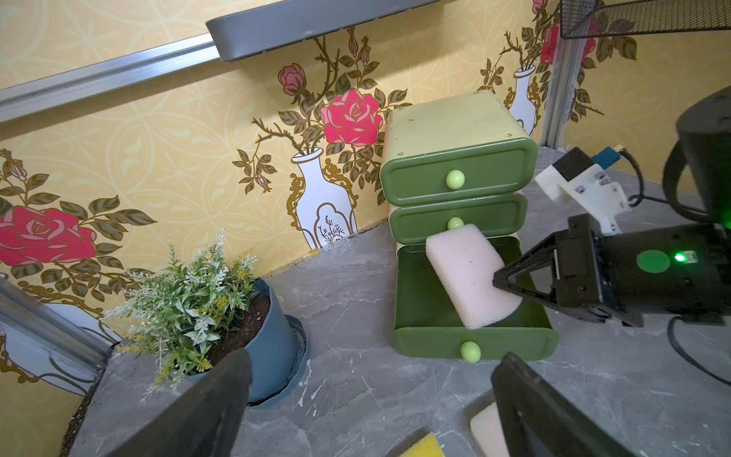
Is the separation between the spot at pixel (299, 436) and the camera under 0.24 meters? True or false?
False.
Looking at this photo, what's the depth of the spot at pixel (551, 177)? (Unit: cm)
23.1
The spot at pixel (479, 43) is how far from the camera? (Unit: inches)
21.3
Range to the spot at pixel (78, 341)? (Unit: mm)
484
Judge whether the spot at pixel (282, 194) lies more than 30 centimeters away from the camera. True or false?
True.
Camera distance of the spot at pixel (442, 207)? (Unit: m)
0.358
